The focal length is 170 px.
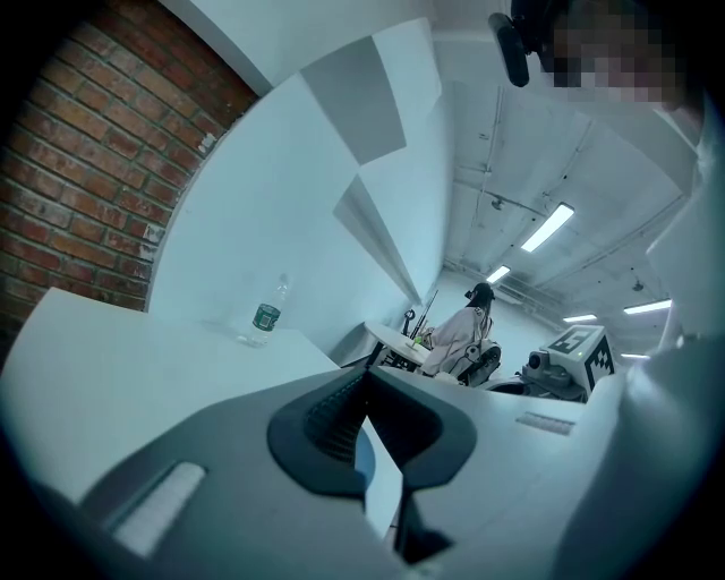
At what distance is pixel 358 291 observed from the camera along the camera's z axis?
4.809 feet

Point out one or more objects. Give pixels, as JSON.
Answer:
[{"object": "plate", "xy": [360, 451]}]

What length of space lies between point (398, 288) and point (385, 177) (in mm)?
1731

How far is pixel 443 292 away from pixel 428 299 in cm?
46.1

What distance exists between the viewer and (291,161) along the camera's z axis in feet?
1.31

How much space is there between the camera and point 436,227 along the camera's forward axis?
88.46 inches

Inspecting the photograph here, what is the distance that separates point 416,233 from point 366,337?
1375mm

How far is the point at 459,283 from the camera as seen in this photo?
4296 millimetres

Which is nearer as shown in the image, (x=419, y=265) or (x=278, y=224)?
(x=278, y=224)

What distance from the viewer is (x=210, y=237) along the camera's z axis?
32.1 centimetres

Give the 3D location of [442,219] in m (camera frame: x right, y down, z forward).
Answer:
(1.183, -1.008, 2.344)

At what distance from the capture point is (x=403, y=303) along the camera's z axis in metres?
3.06

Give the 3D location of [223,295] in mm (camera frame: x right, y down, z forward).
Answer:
(-393, 25, 402)

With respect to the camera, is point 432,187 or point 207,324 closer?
point 207,324

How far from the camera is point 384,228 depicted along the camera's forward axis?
1112 mm

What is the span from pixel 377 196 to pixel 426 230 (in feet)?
4.00

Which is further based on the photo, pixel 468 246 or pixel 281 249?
pixel 468 246

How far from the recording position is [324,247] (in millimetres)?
920
